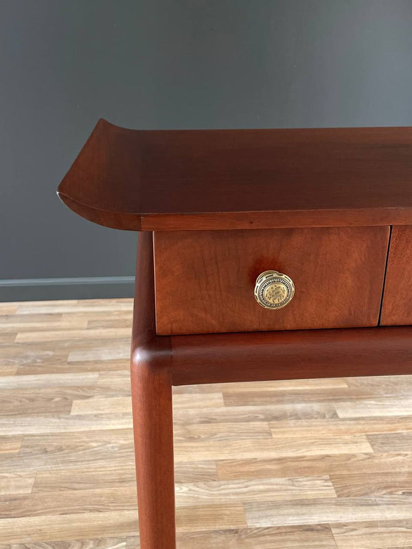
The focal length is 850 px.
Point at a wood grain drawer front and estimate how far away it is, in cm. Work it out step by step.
Position in the image: (236, 265)
Endpoints: (156, 284), (382, 272)
Size in the image = sqrt((382 - 156)^2 + (284 - 272)^2) = 226 px
Actual size ≈ 23.7 cm
Distance from the camera = focal length * actual size / size in the image = 850 * 23.7 / 226 = 89.1 cm
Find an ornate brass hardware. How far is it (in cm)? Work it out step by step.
Position in the image: (273, 289)
Endpoints: (255, 286), (294, 293)
Size in the image = sqrt((294 - 255)^2 + (293 - 286)^2) = 40 px
Actual size ≈ 4.1 cm
Distance from the camera = focal length * actual size / size in the image = 850 * 4.1 / 40 = 87.1 cm
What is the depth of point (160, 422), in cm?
89.4
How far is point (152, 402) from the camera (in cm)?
88.7
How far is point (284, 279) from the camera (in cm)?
87.2
